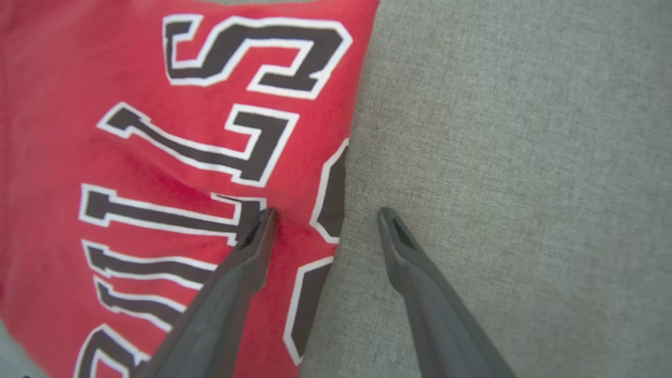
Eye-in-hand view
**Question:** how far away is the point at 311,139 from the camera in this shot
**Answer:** ~86 mm

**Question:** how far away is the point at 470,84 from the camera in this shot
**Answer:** ~103 mm

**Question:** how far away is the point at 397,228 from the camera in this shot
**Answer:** ~93 mm

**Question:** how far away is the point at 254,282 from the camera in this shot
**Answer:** ~77 mm

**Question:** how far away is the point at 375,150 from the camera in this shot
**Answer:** ~104 mm

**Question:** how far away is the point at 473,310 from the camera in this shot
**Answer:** ~95 mm

